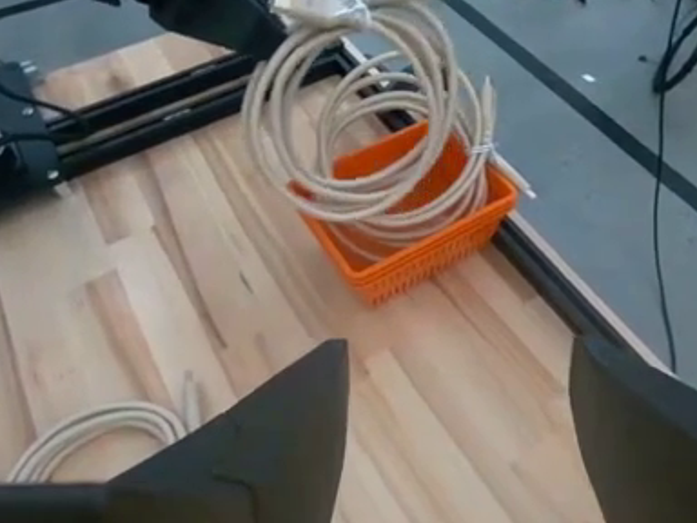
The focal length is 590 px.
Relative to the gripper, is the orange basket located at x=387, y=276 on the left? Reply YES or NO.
YES
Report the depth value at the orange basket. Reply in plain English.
Seen from the camera, the orange basket lies at a depth of 45.1 centimeters.
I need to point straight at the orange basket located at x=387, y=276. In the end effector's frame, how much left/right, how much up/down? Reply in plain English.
The alignment correction needed for the orange basket located at x=387, y=276 in the gripper's frame is 2.9 centimeters left and 11.3 centimeters down.
